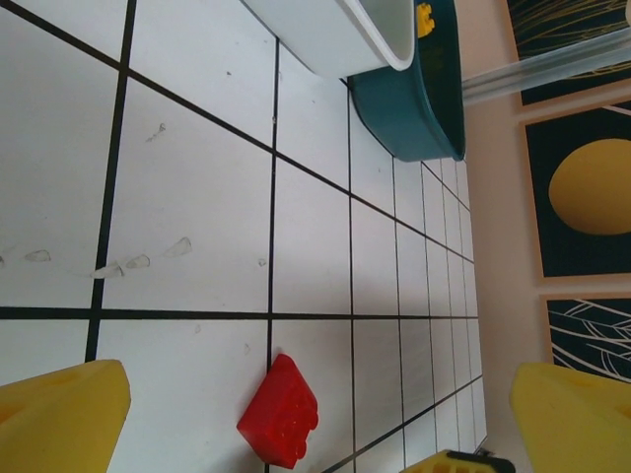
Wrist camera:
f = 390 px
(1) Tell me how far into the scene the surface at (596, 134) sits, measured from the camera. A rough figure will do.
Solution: around 71 cm
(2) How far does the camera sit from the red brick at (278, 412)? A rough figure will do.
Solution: around 19 cm
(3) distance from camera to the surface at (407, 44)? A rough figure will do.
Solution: around 29 cm
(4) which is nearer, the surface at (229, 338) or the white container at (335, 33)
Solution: the surface at (229, 338)
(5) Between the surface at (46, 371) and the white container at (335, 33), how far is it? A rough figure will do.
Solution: around 23 cm
